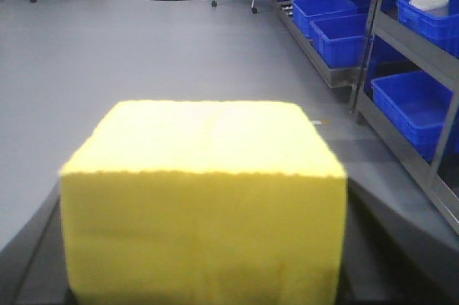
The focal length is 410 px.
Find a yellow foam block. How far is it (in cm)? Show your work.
Pixel: (204, 200)
Edge pixels: (60, 203), (346, 203)
Apparent size = 346 − 60 = 286 px
Real size ≈ 5.1 cm
Depth = focal length × real size ÷ apparent size = 410 × 5.1 ÷ 286 = 7.3 cm
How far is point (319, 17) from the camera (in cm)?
251.6
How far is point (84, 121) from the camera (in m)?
2.091
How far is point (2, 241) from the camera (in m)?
1.383
